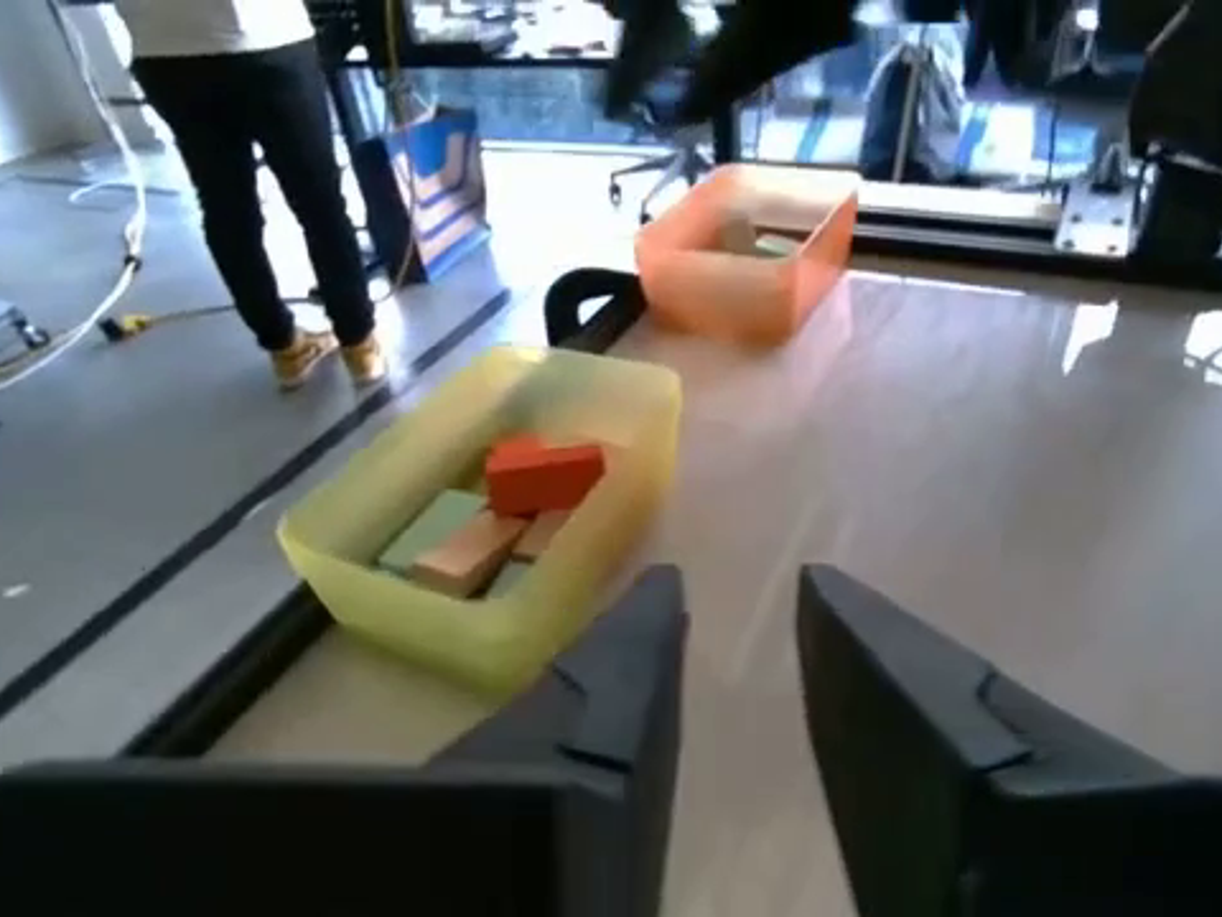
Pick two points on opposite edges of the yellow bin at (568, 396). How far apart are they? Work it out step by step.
Actual size ≈ 20.2 cm
Edges: (360, 636), (674, 372)
Size in the image = √((674 − 360)² + (636 − 372)²) = 410 px
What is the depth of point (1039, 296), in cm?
60.5
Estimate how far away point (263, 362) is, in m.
2.46
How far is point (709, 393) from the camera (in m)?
0.54
